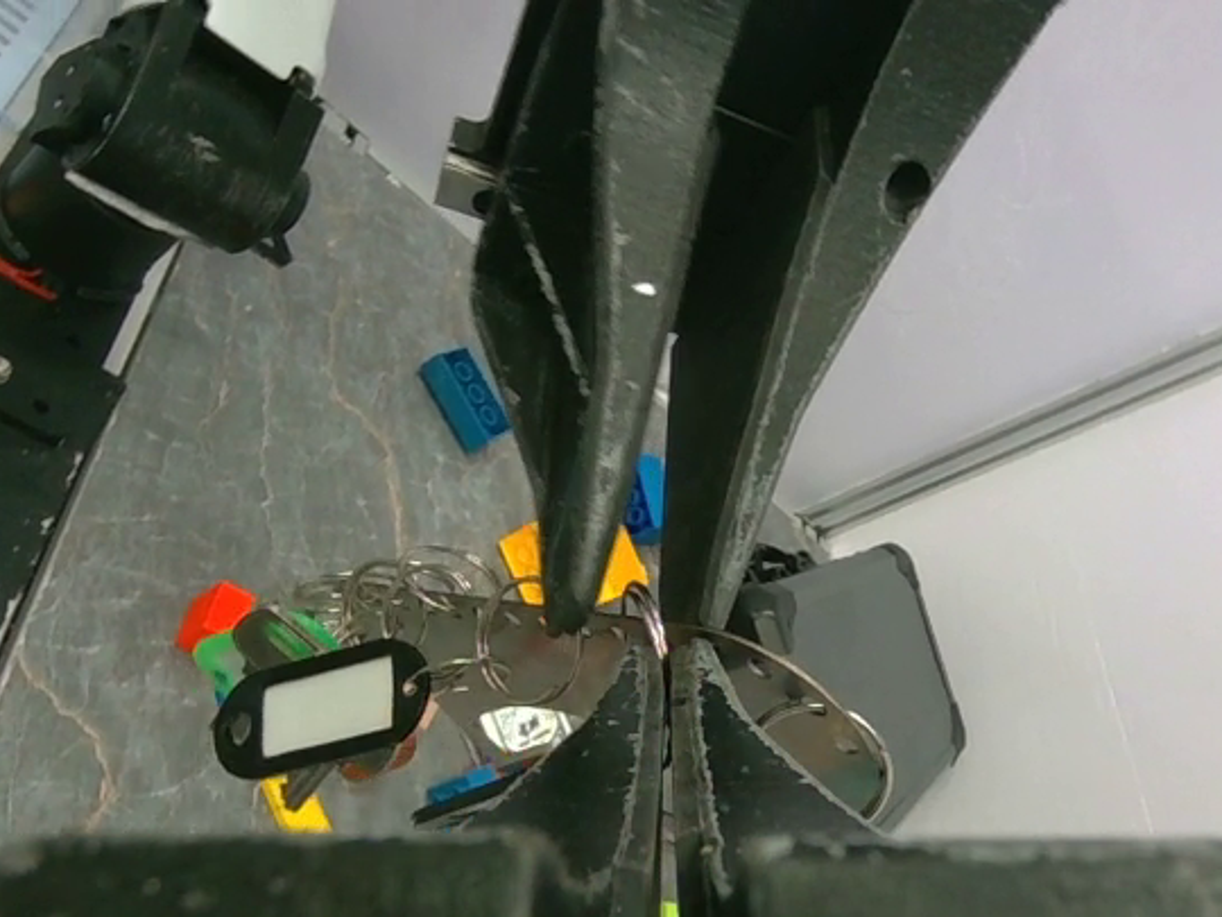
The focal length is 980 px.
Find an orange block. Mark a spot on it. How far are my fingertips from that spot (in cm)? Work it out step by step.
Where the fingertips would meet: pixel (670, 657), depth ≈ 15.0 cm
Orange block: pixel (216, 601), depth ≈ 42.4 cm
Ahead = object depth − fingertip depth = 42.4 − 15.0 = 27.4 cm
Right of the fingertips ≈ -20.1 cm
Down from the fingertips ≈ 0.7 cm
Distance = √(ahead² + right² + down²) = √(27.4² + (-20.1)² + 0.7²) = 34.0 cm
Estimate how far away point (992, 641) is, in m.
0.936
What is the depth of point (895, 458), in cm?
104.6
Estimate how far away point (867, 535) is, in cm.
108.6
